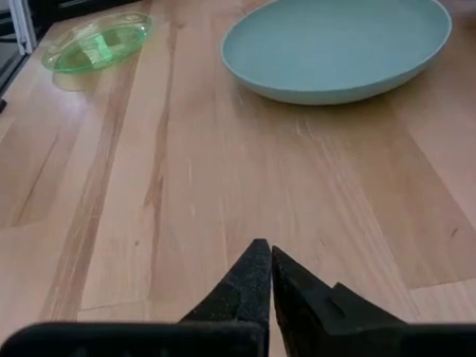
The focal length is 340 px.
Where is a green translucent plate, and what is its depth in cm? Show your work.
Pixel: (98, 42)
Edges: (44, 65), (150, 23)
Apparent size = √((150 − 44)² + (65 − 23)²) = 114 px
True size ≈ 15.8 cm
Depth = focal length × true size ÷ apparent size = 340 × 15.8 ÷ 114 = 47.1 cm
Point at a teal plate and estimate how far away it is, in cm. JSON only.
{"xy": [317, 52], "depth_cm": 33.4}
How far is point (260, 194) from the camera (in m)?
0.236
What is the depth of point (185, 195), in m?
0.251
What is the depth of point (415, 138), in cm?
24.2
